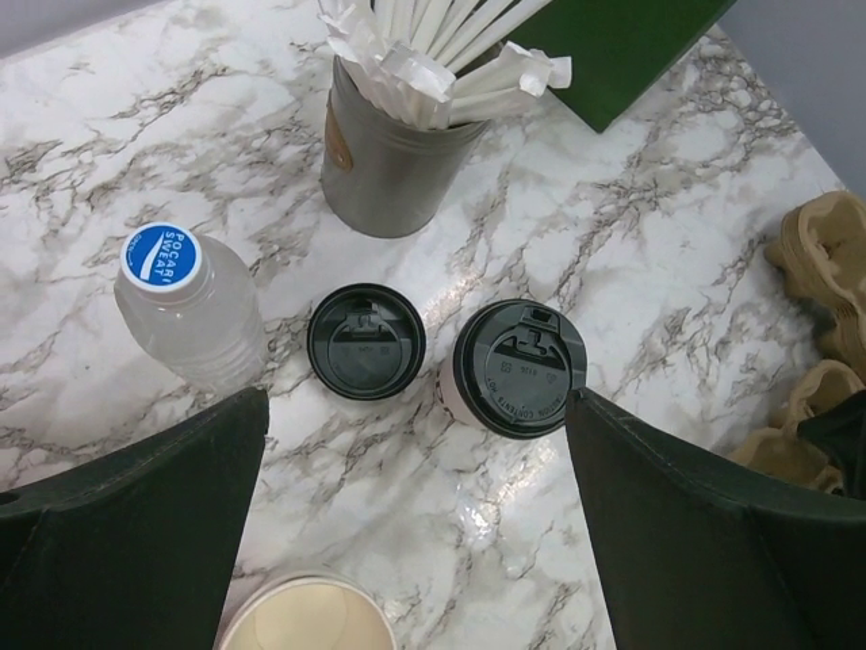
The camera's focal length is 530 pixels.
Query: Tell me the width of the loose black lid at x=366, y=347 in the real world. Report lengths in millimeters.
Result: Somewhere near 92 millimeters.
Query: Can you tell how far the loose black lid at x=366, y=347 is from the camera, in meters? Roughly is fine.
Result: It's roughly 0.42 meters from the lens.
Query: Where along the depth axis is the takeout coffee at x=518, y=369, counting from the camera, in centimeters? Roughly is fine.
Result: The camera is 33 centimeters from the takeout coffee at x=518, y=369.
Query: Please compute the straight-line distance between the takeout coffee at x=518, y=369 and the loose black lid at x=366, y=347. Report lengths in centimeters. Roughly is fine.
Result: My estimate is 14 centimeters.
